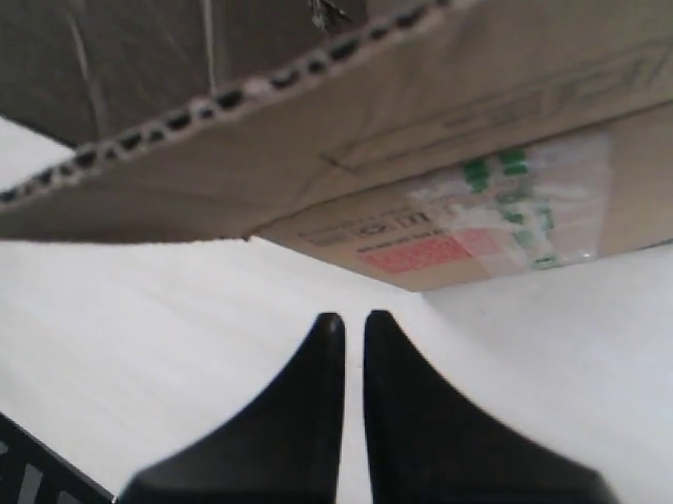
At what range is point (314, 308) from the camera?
31.6 cm

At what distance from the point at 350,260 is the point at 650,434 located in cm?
17.2

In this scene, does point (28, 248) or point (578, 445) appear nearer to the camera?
point (578, 445)

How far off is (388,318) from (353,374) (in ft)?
0.644

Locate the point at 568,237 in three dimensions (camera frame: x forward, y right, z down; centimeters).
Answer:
(20.3, 9.1, 0.2)

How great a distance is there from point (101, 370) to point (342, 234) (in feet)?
0.947

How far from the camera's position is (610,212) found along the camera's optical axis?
174 mm

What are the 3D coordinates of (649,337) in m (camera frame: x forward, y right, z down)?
(0.249, 0.149, 0.050)

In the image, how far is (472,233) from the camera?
6.84 inches

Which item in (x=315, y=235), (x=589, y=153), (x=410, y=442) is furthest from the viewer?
(x=315, y=235)

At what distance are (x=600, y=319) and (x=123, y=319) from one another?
30.0 centimetres

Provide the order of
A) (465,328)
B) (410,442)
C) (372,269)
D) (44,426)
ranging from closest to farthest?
(410,442) → (372,269) → (465,328) → (44,426)

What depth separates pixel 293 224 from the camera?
127 mm

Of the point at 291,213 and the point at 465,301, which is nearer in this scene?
the point at 291,213

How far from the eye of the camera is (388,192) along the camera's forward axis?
0.117 meters

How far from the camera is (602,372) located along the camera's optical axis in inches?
9.98

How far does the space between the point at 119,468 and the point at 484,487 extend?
355 mm

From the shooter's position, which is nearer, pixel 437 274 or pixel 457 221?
pixel 457 221

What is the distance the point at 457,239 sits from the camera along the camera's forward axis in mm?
179

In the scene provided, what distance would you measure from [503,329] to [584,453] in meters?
0.067

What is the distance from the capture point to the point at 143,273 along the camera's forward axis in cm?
36.9

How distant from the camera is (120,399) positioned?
0.354 meters

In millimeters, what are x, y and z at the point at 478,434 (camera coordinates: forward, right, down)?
(67, 19, 26)
